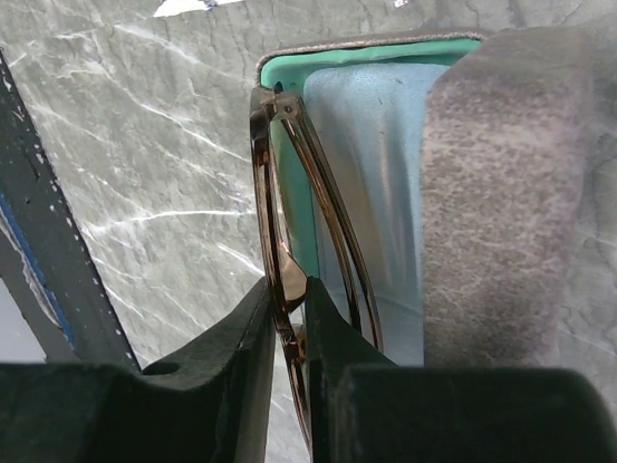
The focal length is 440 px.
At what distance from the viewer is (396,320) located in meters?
0.173

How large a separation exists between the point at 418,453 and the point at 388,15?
120 mm

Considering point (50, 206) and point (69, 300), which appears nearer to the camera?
point (50, 206)

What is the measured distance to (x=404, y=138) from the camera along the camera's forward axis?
0.442ft

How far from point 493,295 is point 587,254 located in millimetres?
77

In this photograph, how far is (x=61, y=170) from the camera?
0.756ft

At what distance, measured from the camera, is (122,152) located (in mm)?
201

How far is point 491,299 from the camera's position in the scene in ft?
0.241

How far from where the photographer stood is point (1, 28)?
198 mm

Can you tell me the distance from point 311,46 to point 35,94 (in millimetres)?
153

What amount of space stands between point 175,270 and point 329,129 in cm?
12.4

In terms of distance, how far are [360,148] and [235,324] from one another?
74mm

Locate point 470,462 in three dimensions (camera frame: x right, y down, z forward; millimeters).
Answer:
(11, 16, 29)

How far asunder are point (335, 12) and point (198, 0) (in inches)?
1.99

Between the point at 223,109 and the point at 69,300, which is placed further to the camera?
the point at 69,300

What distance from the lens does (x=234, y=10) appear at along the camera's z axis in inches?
5.61

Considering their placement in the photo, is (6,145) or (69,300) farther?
(69,300)

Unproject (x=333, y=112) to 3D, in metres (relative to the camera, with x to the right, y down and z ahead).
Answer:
(0.008, -0.039, 0.142)

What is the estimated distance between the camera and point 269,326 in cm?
11.9

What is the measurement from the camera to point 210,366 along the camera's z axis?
0.075m

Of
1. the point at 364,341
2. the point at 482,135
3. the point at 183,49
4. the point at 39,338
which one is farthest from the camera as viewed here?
the point at 39,338

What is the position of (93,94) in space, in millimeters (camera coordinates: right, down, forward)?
(-95, -60, 191)

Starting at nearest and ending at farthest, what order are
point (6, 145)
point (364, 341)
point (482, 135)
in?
point (482, 135) → point (364, 341) → point (6, 145)
